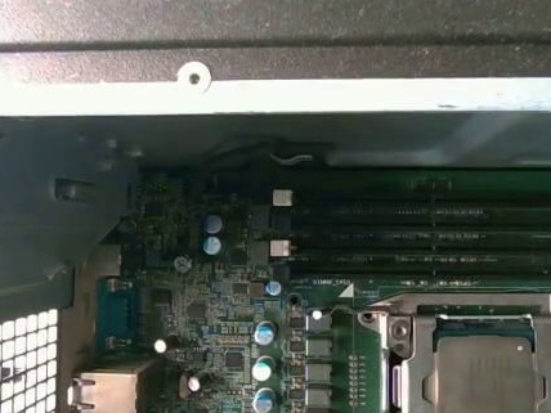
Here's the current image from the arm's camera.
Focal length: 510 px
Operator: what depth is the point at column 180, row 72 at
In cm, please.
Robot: 7.8
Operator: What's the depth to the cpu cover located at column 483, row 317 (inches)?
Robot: 8.2
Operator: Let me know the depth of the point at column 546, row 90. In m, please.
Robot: 0.071
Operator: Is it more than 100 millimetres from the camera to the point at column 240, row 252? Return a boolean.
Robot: true
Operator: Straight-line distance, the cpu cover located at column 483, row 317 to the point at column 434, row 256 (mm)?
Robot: 33
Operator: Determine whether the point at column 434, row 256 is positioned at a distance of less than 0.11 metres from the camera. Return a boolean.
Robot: false
